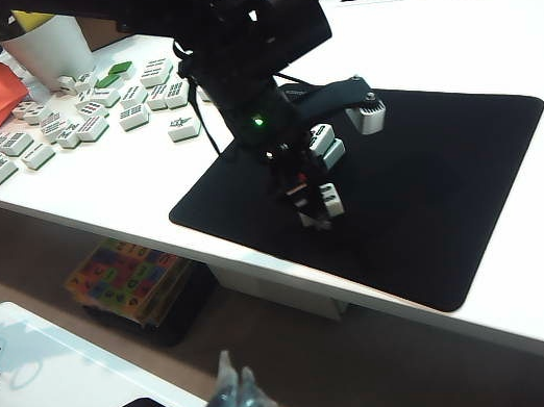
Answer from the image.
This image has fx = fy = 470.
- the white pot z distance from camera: 97.0 centimeters
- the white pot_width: 13.0 centimeters
